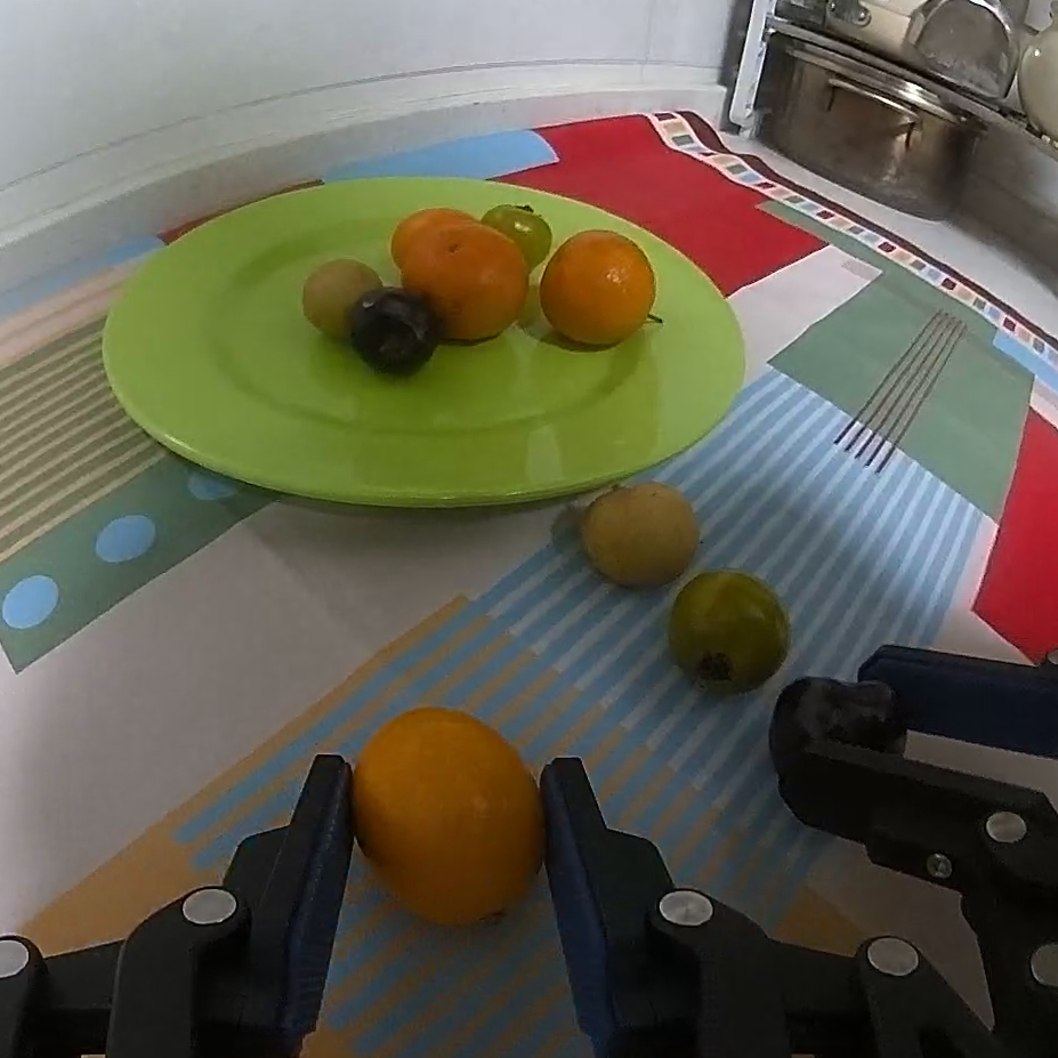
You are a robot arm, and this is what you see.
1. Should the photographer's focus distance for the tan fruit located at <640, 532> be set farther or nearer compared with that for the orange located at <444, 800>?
farther
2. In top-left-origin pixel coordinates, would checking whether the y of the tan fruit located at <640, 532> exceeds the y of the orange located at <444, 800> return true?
no
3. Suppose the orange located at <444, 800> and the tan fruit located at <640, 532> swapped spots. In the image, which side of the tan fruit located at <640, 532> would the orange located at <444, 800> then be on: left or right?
right
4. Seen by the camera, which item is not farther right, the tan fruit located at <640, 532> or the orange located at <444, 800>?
the orange
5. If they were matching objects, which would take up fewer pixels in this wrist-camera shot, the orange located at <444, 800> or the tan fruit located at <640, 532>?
the tan fruit
